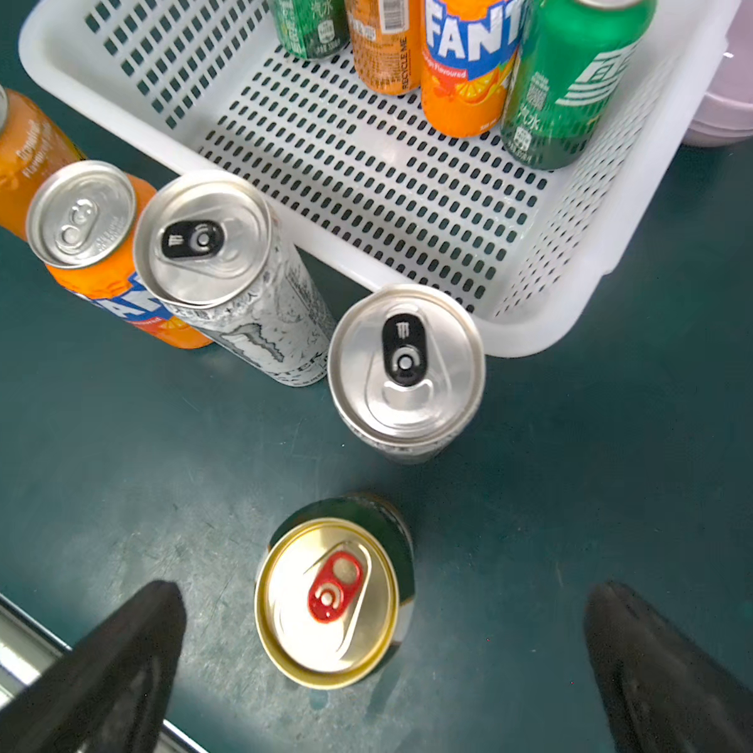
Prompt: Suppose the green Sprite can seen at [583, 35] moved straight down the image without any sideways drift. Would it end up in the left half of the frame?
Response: no

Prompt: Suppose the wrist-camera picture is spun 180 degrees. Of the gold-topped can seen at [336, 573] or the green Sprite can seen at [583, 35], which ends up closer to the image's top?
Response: the gold-topped can

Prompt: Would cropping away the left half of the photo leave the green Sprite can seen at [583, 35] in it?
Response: yes

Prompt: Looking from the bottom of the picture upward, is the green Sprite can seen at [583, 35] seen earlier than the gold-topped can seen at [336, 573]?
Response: no

